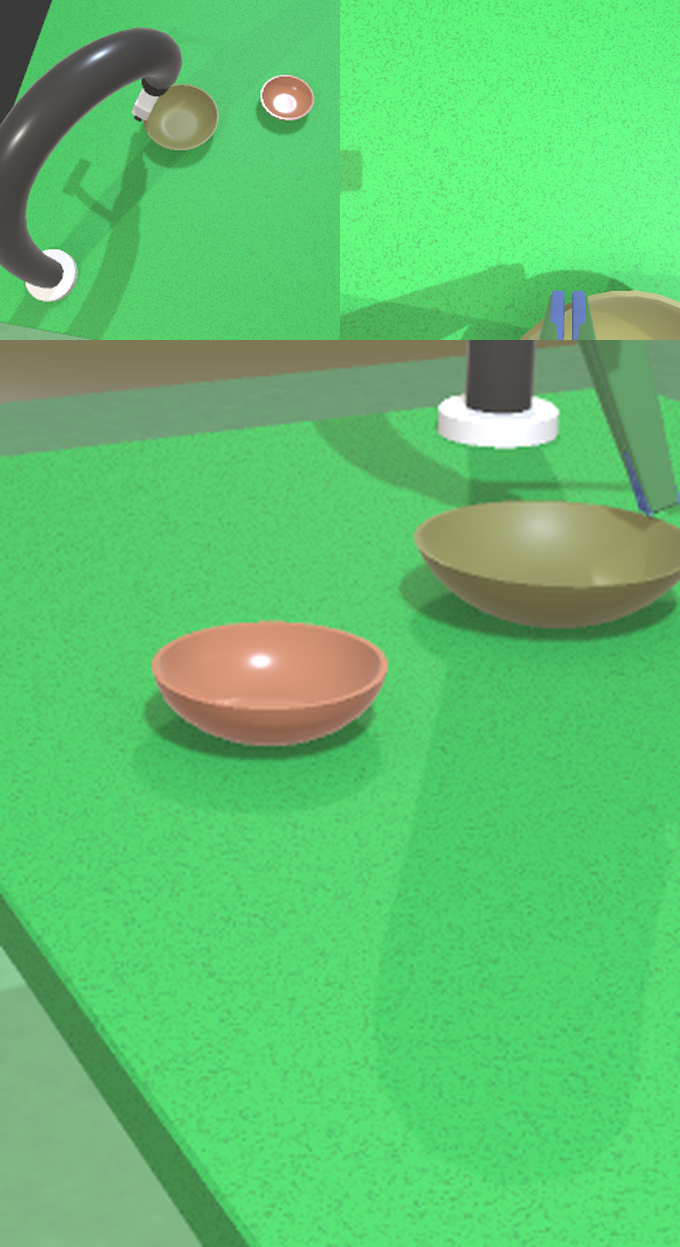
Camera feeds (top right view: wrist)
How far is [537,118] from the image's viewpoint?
0.18 meters

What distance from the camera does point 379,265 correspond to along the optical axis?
0.602 feet

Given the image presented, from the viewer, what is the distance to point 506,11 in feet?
0.63

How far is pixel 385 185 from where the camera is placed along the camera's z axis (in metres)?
0.19

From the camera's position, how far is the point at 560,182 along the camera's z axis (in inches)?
7.02

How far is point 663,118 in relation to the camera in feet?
0.58
